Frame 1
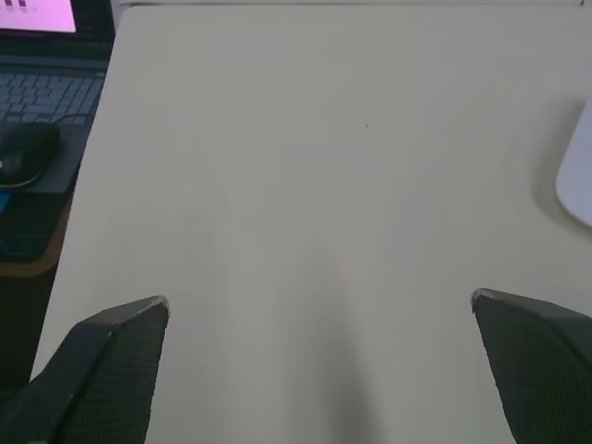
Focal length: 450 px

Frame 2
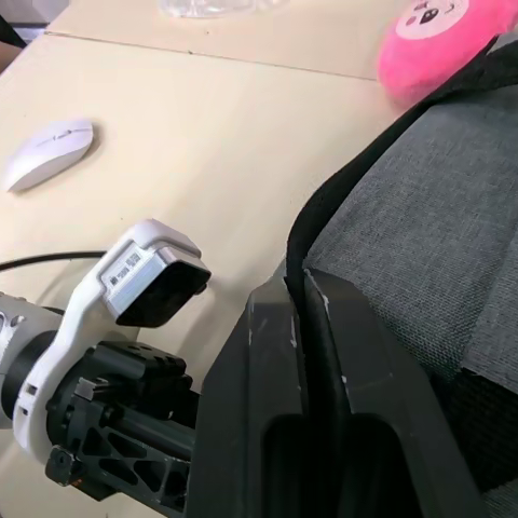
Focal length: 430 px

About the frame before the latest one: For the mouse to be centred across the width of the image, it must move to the right.
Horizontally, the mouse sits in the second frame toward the left.
